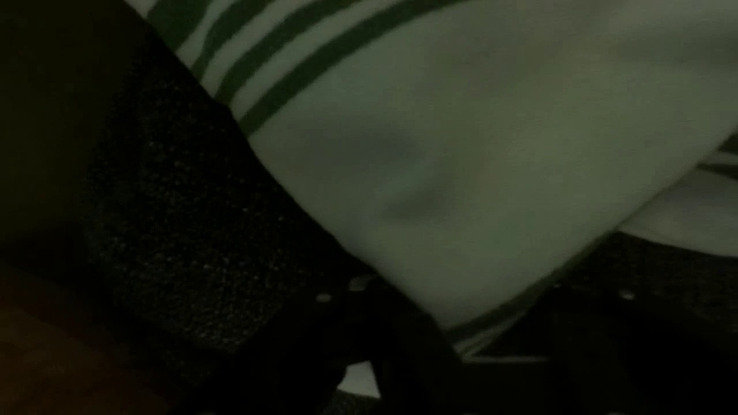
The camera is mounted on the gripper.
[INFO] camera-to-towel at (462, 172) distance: 4.7 inches
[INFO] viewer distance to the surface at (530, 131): 4.7 inches
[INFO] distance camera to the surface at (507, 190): 4.7 inches
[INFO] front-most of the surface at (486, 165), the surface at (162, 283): The surface at (486, 165)
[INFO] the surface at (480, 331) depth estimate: 5.1 inches
